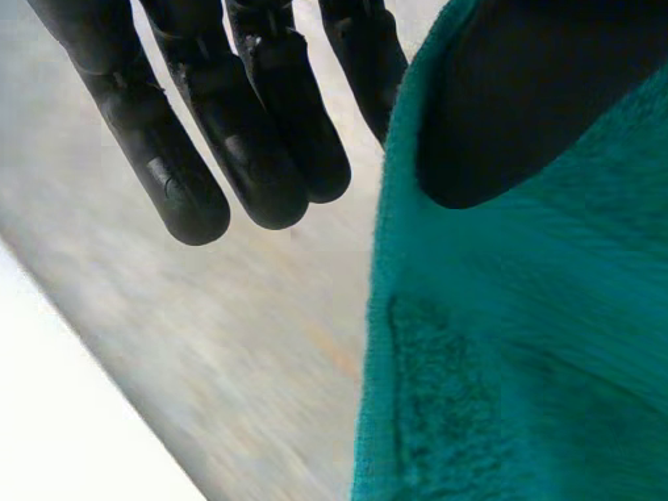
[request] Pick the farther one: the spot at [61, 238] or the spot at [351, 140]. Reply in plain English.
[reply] The spot at [61, 238] lies farther out.
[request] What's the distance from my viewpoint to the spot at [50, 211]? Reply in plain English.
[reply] The camera is 80.5 centimetres from the spot at [50, 211].
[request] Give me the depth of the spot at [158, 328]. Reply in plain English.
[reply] Depth: 68.4 centimetres.
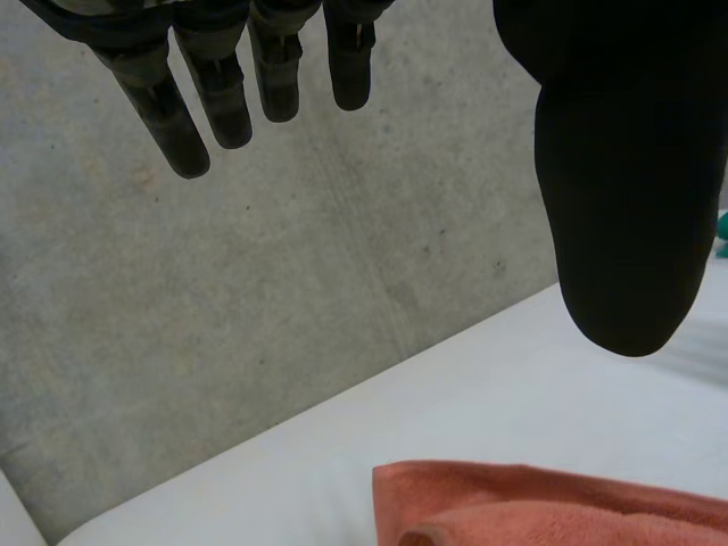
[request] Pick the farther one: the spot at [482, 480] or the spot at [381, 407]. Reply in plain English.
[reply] The spot at [381, 407] lies farther out.
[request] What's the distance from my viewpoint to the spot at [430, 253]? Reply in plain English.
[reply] The camera is 73.4 centimetres from the spot at [430, 253].
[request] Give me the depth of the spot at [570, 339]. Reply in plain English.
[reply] Depth: 56.9 centimetres.
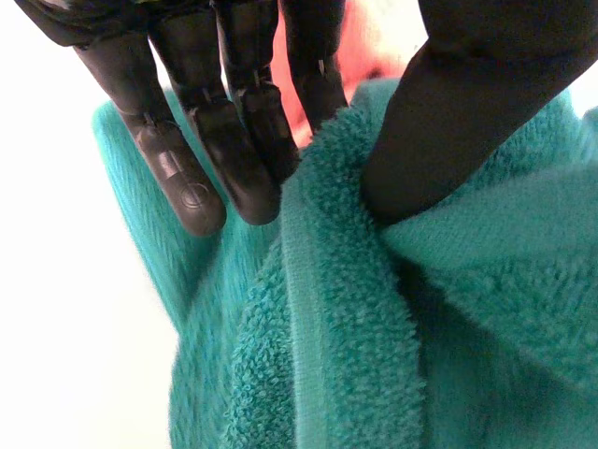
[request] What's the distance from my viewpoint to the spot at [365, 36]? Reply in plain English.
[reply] The camera is 28.5 centimetres from the spot at [365, 36].
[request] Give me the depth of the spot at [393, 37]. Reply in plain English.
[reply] Depth: 28.4 centimetres.
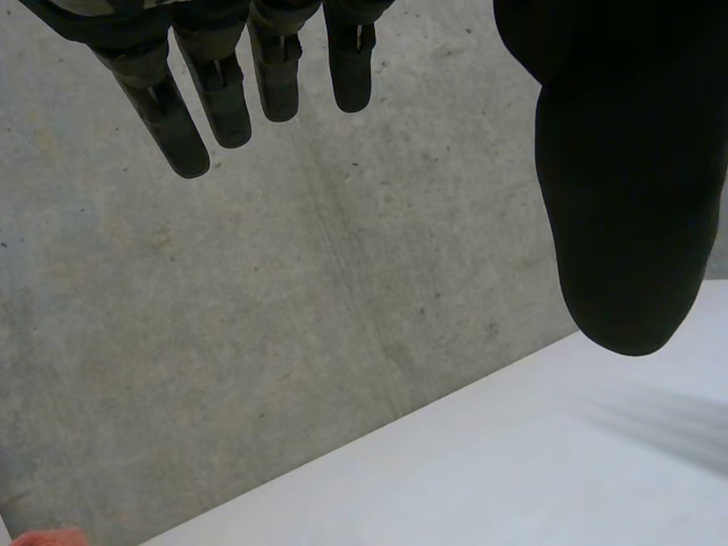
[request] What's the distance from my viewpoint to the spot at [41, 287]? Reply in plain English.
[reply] The camera is 62.6 centimetres from the spot at [41, 287].
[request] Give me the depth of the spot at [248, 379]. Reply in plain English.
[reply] Depth: 69.5 centimetres.
